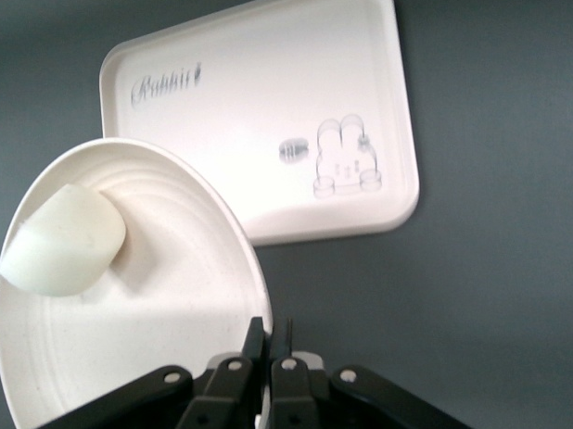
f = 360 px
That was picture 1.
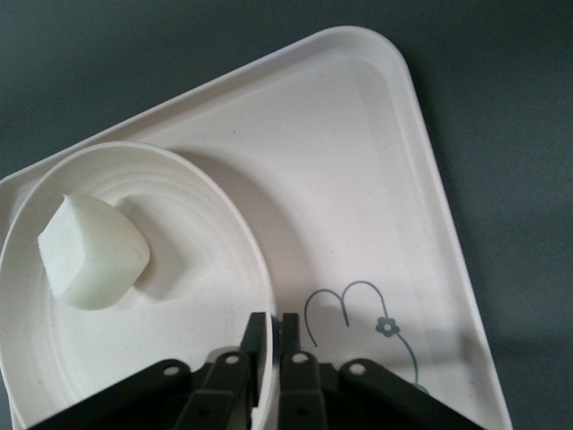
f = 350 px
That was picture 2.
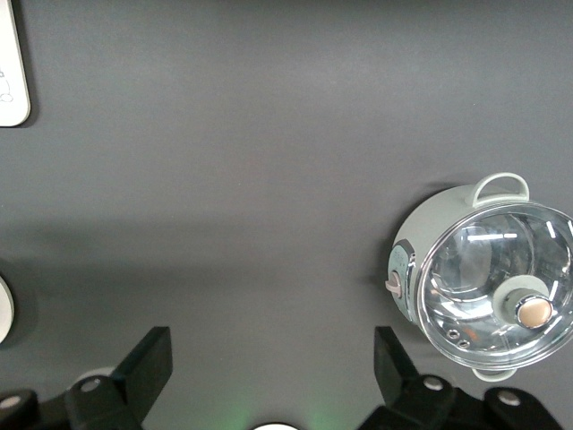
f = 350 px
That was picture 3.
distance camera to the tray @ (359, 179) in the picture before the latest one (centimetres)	16.9
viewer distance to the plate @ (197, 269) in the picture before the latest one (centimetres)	19.4
